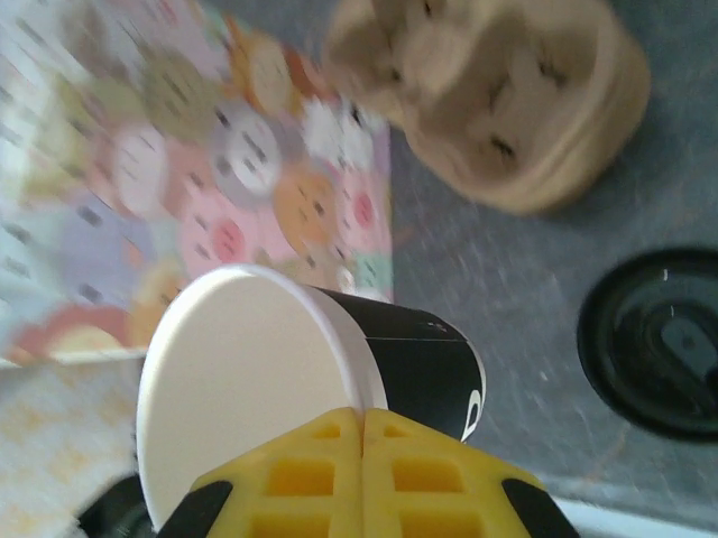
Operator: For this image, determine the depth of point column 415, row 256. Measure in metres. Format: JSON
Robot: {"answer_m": 0.362}
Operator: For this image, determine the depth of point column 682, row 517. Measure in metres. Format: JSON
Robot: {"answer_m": 0.233}
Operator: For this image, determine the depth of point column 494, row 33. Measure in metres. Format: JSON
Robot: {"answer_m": 0.247}
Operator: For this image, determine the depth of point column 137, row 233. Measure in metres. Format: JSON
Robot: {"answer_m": 0.223}
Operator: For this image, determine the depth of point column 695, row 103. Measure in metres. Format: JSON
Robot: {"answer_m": 0.239}
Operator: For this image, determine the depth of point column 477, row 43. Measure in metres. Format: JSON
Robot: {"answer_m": 0.249}
